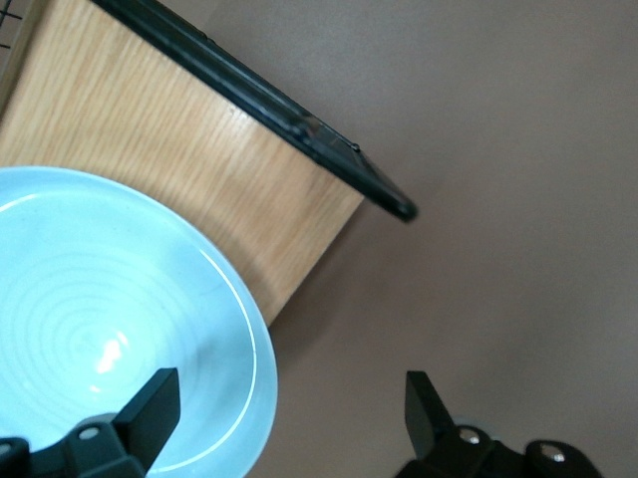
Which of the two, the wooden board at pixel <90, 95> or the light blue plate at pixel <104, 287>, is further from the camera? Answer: the light blue plate
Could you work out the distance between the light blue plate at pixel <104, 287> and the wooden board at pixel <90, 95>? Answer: approx. 9 cm
